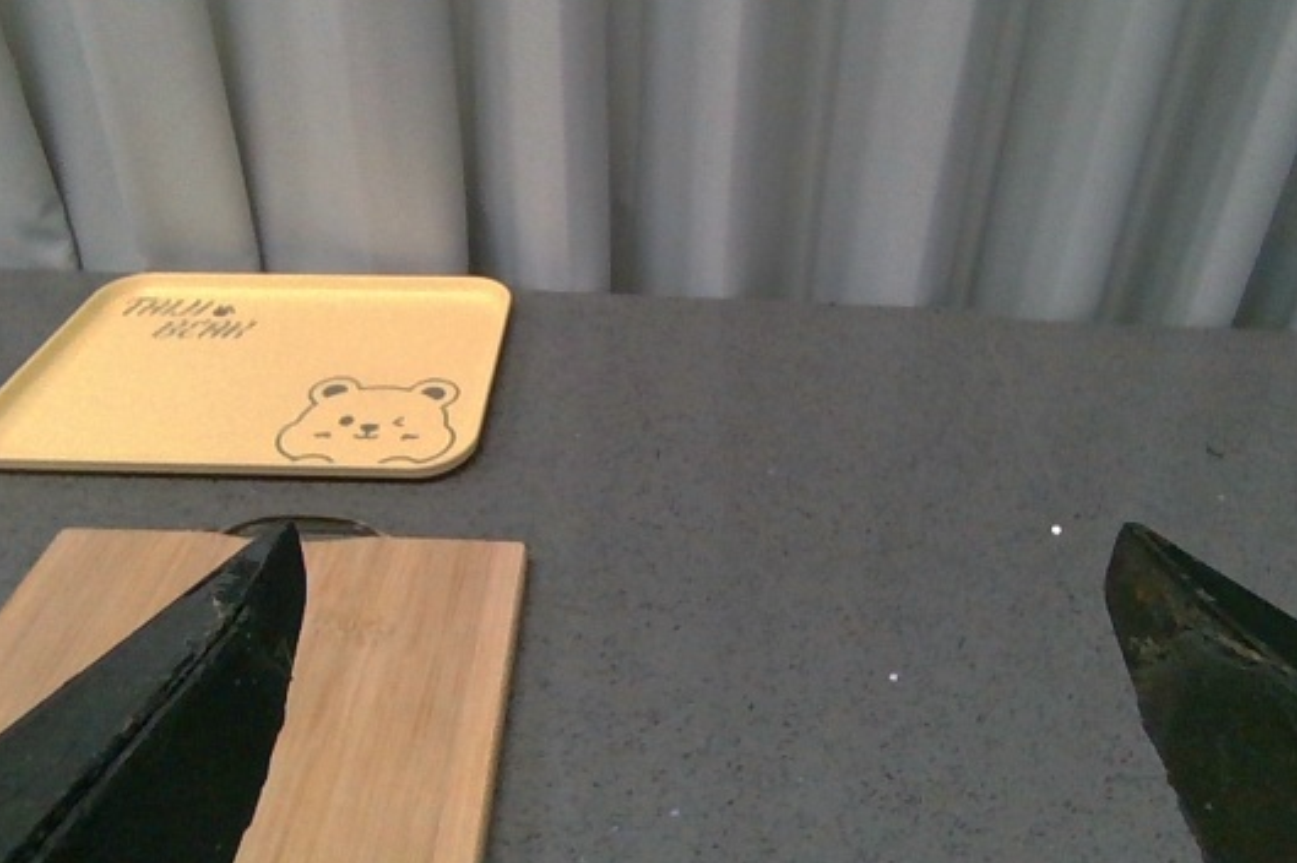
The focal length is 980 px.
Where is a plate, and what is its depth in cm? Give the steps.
Position in the image: (256, 376)
Edges: (19, 370), (492, 378)
Size in pixels = √((492 − 19)² + (378 − 370)²) = 473 px
Actual size ≈ 31.4 cm
Depth = focal length × actual size ÷ size in pixels = 980 × 31.4 ÷ 473 = 65.1 cm
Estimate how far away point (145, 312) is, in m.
0.73
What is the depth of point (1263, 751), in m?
0.08
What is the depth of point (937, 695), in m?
0.43
